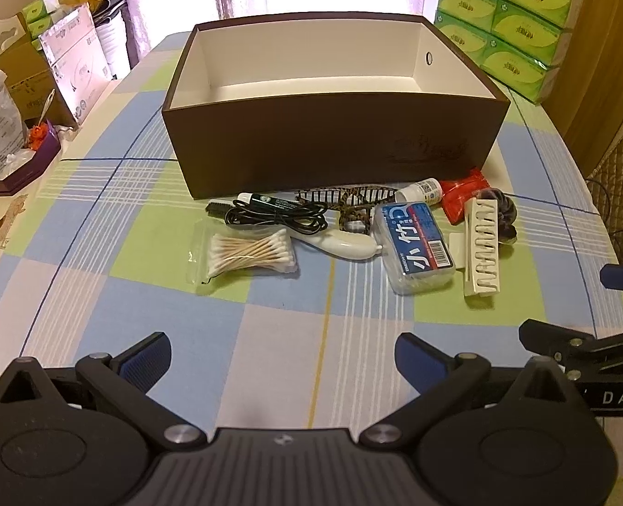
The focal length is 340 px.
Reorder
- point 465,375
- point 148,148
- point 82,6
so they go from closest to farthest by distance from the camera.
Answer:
point 465,375 → point 148,148 → point 82,6

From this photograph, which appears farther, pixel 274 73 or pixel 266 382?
pixel 274 73

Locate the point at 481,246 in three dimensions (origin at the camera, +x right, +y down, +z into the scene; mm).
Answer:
(142, -6, 264)

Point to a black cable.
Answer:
[277,215]

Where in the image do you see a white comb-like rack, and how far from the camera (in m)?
(481, 245), 0.263 m

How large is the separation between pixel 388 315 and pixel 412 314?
0.022m

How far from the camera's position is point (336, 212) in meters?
0.334

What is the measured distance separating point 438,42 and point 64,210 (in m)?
0.521

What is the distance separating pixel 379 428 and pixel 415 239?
0.237m

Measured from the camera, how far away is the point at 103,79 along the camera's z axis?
1.279 meters

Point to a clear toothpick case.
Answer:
[417, 245]

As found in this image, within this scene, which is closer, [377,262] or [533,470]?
[533,470]

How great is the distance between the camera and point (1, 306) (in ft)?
0.890

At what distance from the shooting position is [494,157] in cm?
39.3

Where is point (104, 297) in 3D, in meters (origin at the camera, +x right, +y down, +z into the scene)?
(-0.197, 0.043, 0.286)

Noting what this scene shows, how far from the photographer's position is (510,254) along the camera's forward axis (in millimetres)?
316

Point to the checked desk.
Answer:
(106, 308)

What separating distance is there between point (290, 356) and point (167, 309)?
0.116 m

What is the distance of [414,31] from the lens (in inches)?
15.61

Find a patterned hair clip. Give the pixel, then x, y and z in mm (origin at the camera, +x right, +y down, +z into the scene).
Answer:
(346, 197), at (32, -51, 313)

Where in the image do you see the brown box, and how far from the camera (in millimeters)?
(337, 142), 302 millimeters

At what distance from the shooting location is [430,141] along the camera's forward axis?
29.9 centimetres

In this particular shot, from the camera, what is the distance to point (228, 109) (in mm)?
264
